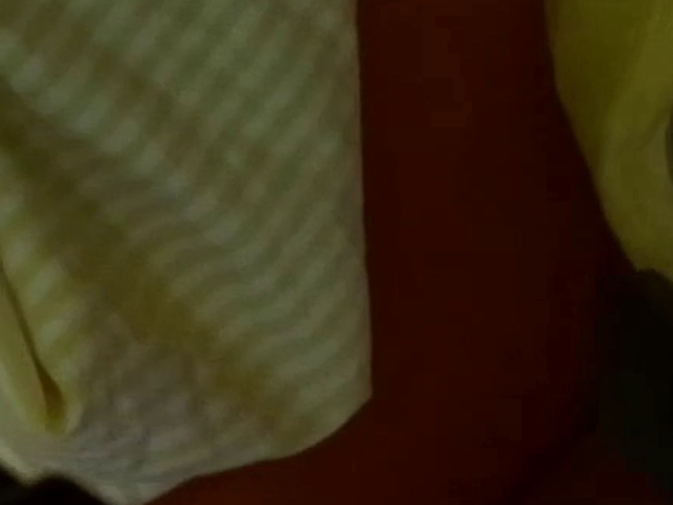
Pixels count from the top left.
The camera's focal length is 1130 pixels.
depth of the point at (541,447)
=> About 35.4 cm.
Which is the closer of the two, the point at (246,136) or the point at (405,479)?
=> Closer: the point at (246,136)
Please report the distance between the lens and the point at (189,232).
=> Maybe 24.8 cm.
